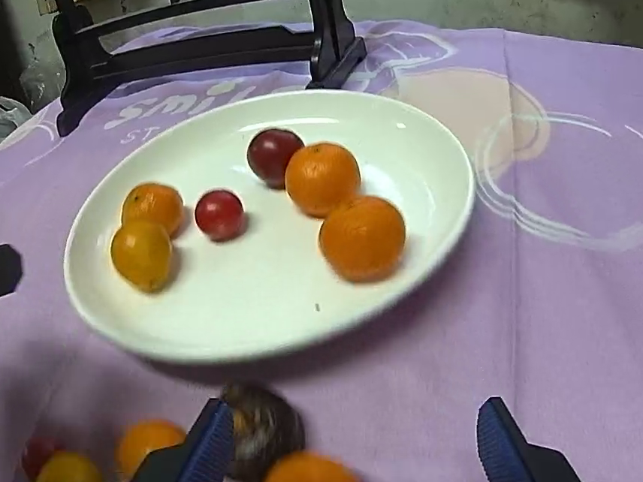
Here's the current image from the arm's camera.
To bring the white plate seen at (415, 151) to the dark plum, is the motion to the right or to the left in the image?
left
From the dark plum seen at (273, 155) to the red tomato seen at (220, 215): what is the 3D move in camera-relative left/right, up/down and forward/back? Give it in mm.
left 27 mm, down 41 mm and back 22 mm
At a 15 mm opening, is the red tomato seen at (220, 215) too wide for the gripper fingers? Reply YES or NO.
YES
